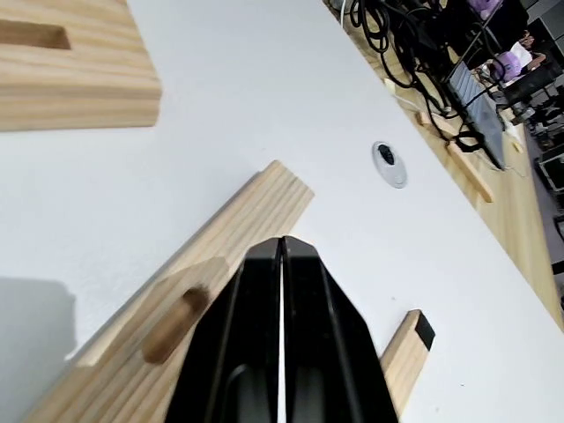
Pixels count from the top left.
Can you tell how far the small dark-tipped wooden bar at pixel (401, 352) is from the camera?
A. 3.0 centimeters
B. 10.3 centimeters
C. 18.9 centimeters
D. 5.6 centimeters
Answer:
C
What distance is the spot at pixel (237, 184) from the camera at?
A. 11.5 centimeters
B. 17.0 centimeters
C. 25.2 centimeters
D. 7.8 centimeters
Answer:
B
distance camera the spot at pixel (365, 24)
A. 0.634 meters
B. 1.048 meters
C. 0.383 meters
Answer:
C
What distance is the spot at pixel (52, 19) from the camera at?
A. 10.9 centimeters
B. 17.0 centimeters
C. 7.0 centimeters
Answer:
A
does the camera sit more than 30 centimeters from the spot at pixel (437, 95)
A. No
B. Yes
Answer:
B
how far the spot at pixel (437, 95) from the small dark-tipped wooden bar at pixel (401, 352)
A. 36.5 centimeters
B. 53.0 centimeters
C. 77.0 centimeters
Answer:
B
